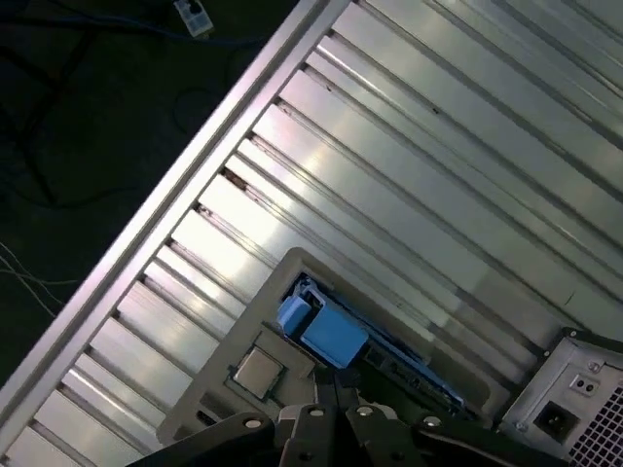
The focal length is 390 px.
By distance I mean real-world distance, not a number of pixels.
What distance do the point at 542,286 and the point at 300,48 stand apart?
310 mm

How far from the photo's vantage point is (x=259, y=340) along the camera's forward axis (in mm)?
326

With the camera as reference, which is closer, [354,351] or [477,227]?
[354,351]

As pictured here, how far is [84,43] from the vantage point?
1.145 meters

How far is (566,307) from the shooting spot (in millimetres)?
348

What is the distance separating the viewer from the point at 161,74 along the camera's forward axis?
1.175m

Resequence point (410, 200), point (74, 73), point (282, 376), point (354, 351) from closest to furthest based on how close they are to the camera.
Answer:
point (354, 351) < point (282, 376) < point (410, 200) < point (74, 73)

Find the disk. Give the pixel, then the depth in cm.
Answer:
(327,336), 18.5 cm

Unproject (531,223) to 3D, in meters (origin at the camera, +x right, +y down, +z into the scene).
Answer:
(0.204, -0.013, 0.351)

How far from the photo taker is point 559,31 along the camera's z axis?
0.358 metres

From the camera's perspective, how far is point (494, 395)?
34.4cm

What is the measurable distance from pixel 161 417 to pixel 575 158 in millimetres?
445

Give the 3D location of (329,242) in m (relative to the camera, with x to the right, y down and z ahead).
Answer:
(0.018, 0.004, 0.348)

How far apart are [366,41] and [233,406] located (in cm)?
34.8

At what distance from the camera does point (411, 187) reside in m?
0.351

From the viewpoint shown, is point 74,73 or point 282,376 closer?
point 282,376

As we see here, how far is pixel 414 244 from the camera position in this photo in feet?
1.146

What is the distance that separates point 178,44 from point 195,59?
0.071 metres
